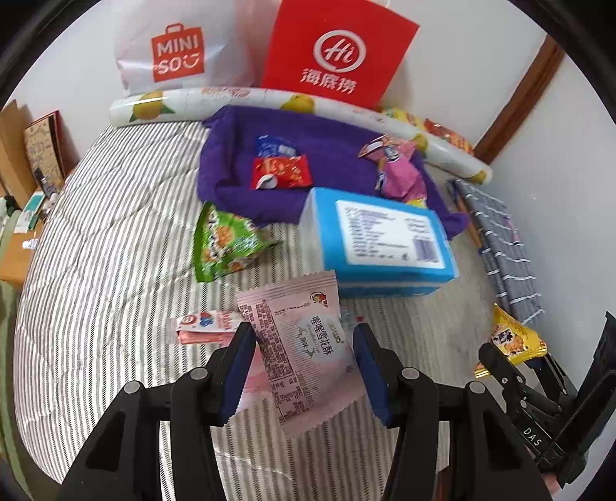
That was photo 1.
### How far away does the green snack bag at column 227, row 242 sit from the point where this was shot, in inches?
6.9 inches from the camera.

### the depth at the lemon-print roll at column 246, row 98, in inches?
Its depth is about 11.2 inches.

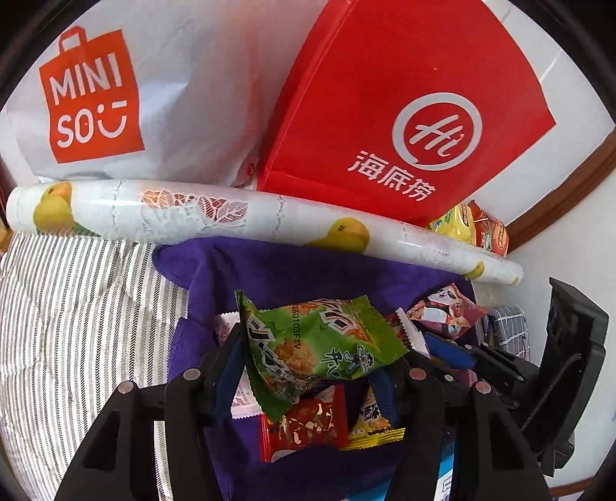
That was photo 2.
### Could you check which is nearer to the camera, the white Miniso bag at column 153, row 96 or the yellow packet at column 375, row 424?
the white Miniso bag

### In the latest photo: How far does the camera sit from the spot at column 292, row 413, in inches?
Maybe 5.6 inches.

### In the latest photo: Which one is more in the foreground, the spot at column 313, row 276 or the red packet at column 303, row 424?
It looks like the red packet at column 303, row 424 is nearer.

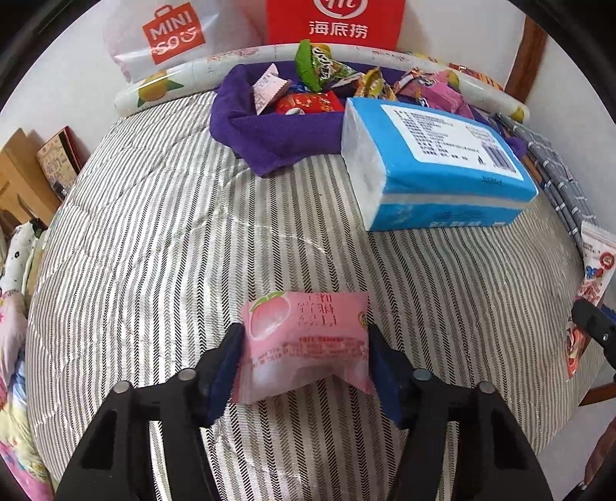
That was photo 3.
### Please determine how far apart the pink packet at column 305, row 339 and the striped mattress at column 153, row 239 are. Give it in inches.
approx 5.4 inches

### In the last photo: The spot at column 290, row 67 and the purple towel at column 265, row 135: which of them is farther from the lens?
The farther one is the spot at column 290, row 67.

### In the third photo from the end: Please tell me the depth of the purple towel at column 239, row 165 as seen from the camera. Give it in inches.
It's about 10.6 inches away.

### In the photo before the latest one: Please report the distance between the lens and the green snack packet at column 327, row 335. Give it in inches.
It's roughly 3.8 inches from the lens.

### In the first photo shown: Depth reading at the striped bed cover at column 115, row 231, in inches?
About 7.6 inches.

